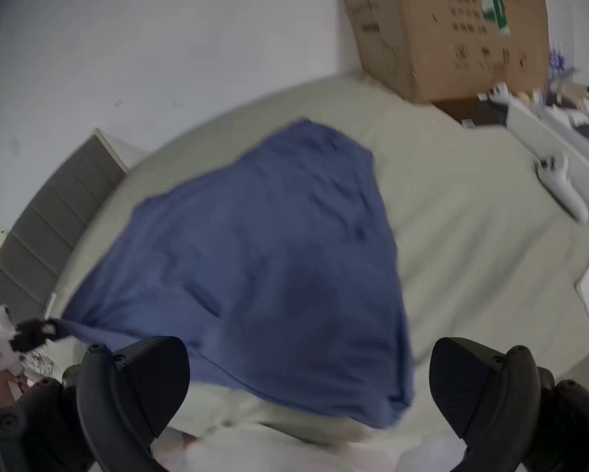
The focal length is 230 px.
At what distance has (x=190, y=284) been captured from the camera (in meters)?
0.31

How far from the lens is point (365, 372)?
170mm

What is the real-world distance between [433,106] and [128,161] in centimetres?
163.4

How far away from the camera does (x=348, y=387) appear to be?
0.545 ft

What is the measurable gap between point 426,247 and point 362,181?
138 millimetres

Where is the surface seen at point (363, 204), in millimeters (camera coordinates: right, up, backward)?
(93, 43, -293)

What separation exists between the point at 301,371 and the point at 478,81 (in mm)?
737

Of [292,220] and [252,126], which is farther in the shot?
[252,126]

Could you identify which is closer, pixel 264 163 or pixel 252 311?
pixel 252 311

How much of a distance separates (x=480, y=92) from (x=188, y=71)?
119.2 centimetres

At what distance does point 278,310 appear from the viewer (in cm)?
23.9

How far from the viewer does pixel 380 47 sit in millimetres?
509

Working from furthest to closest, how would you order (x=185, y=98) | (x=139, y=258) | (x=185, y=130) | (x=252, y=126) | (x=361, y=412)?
1. (x=185, y=130)
2. (x=185, y=98)
3. (x=252, y=126)
4. (x=139, y=258)
5. (x=361, y=412)

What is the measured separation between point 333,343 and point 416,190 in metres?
0.23

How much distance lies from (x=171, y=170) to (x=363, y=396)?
0.82m

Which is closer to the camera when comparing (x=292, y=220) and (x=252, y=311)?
(x=252, y=311)

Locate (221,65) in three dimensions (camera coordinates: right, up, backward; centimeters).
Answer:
(-35.7, 80.3, -83.5)

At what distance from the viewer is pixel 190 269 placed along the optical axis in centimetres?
33.1

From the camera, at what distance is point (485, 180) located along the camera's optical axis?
248 mm

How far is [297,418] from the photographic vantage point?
0.17m

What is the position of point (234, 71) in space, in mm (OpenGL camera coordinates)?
(-298, 776, -865)

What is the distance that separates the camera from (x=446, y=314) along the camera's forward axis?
17.5 cm

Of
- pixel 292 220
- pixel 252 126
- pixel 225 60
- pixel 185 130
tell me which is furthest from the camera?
pixel 185 130
